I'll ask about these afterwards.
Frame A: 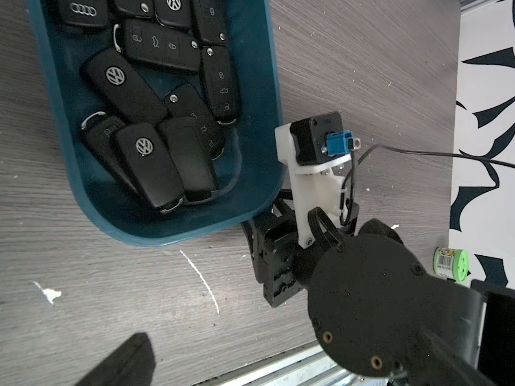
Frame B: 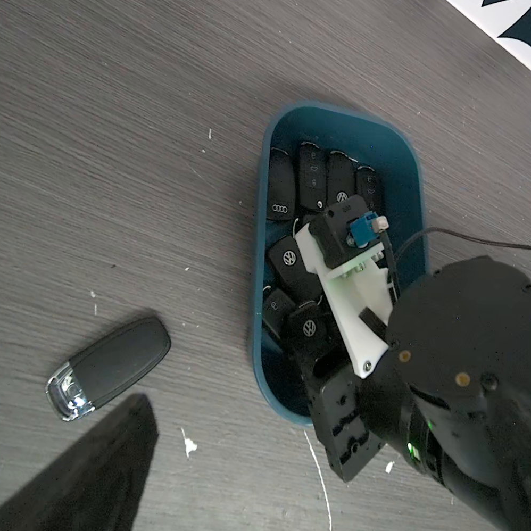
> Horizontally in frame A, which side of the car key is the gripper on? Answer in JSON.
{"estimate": "right"}
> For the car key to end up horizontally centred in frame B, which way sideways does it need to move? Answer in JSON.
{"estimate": "right"}
